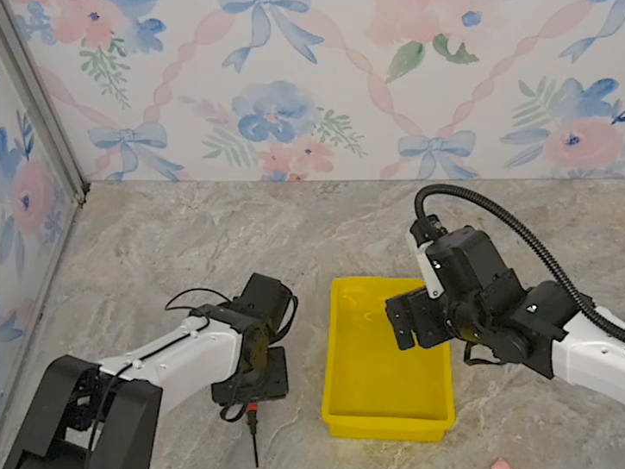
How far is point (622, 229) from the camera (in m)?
1.162
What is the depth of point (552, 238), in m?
1.147
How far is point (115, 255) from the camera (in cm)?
112.6
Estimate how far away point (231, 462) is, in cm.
89.5
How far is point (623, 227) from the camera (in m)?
1.166
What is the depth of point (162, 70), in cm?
106.9
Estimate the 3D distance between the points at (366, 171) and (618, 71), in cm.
47.0
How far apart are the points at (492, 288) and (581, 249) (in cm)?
55.8
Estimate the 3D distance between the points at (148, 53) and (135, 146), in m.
0.213
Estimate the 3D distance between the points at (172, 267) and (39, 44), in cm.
41.3
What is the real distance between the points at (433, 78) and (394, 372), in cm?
49.6
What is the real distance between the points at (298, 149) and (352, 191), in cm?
12.8
